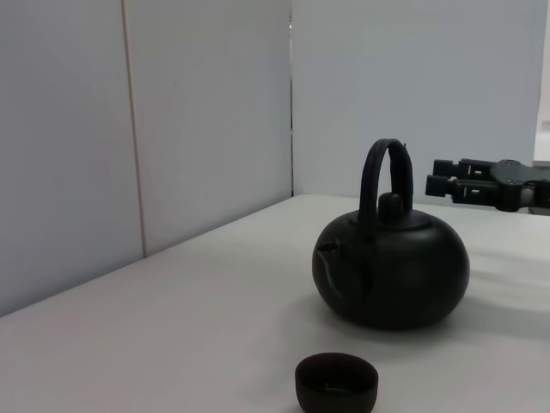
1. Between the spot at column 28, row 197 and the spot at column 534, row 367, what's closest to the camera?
the spot at column 534, row 367
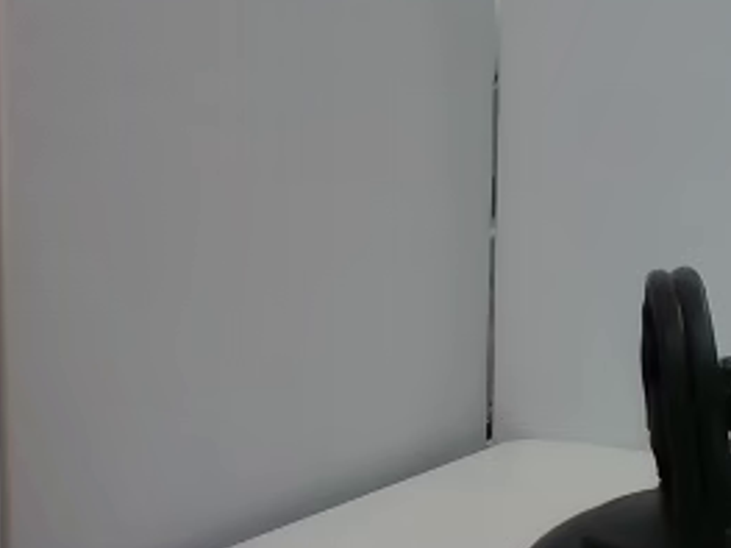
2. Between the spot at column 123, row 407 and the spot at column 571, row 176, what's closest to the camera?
the spot at column 123, row 407
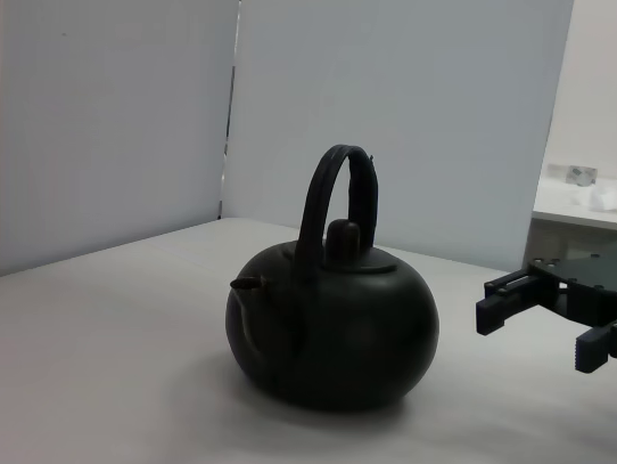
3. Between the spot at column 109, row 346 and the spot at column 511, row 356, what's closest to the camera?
the spot at column 109, row 346
